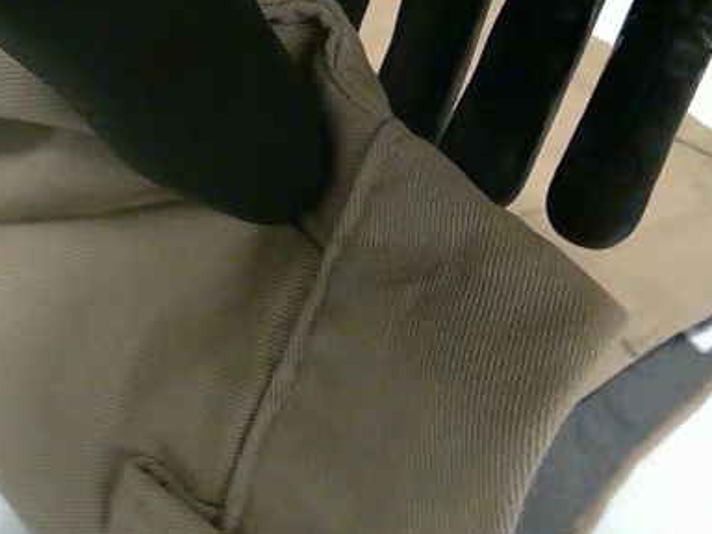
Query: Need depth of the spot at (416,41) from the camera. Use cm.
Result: 13.8 centimetres
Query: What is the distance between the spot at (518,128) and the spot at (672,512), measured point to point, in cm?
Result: 13.2 centimetres
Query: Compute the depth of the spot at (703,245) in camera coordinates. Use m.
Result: 0.262 metres
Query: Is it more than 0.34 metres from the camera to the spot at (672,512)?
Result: No
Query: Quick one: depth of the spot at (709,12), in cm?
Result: 10.9 centimetres
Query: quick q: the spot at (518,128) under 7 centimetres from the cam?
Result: No
